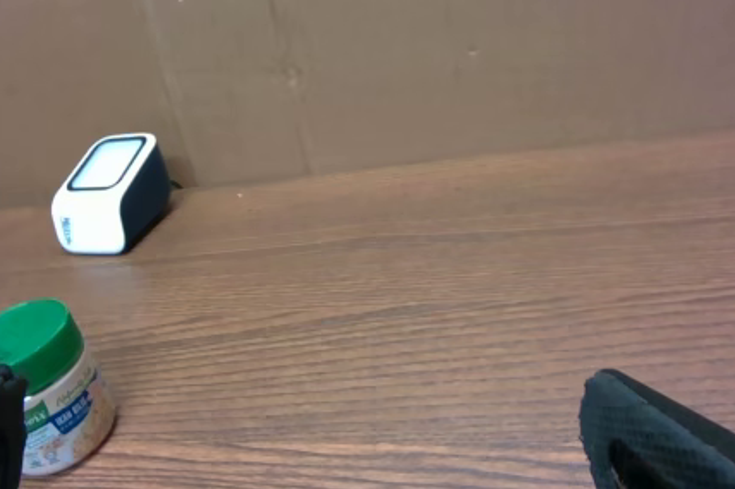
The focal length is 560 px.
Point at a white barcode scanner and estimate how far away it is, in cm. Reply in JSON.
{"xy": [109, 205], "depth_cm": 55.2}
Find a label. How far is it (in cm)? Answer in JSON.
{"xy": [67, 410], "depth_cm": 31.8}
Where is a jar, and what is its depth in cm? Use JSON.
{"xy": [30, 338], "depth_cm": 31.3}
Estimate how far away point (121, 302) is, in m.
0.487
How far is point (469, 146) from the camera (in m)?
0.614
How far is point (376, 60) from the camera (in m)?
0.591
